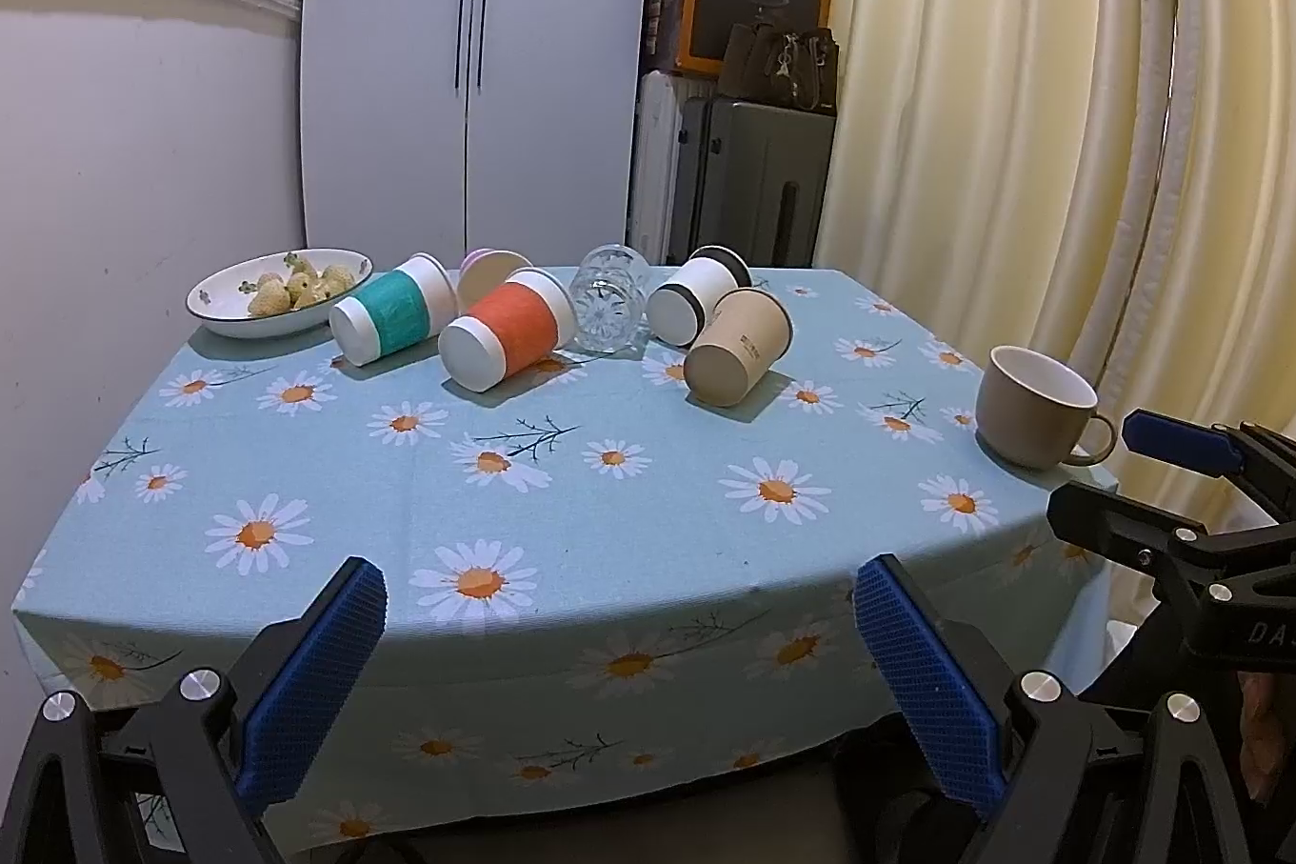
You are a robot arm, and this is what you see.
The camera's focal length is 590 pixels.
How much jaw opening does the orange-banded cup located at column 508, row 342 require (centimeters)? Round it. 6 cm.
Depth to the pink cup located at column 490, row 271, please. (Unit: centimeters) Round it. 48 cm.
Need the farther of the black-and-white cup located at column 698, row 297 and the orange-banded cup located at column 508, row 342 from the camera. The black-and-white cup.
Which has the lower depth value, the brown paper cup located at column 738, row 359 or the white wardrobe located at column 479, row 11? The brown paper cup.
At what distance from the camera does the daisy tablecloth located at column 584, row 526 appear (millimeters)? 312 mm.
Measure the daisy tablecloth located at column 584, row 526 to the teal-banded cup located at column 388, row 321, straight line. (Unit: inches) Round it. 9 in.
